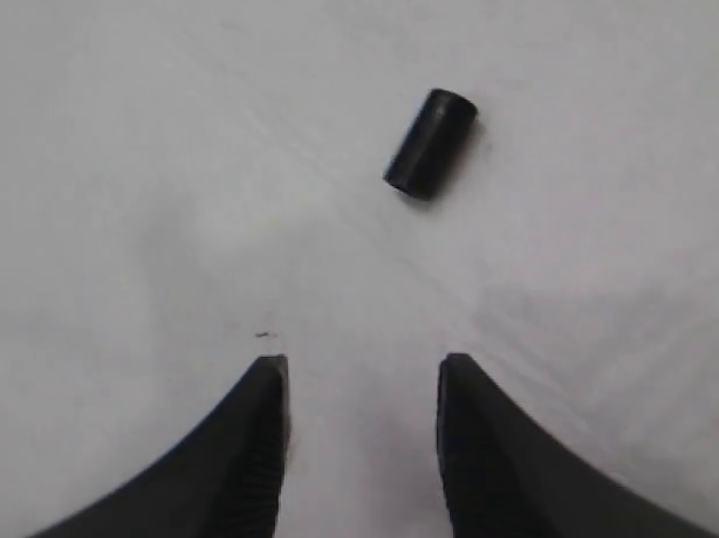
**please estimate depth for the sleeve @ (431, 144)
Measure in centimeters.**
17.9 centimeters

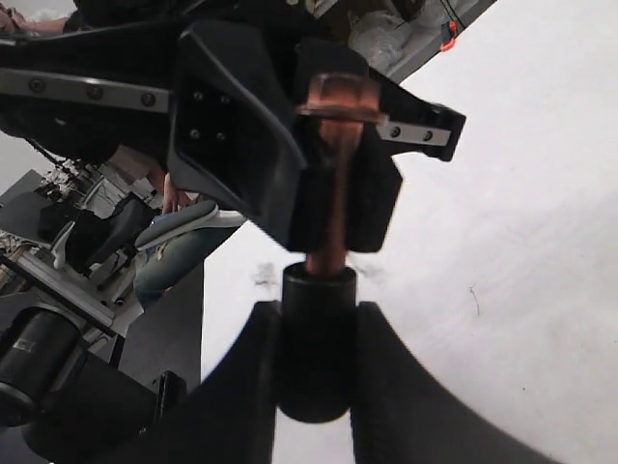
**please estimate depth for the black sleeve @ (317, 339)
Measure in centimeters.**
10.3 centimeters

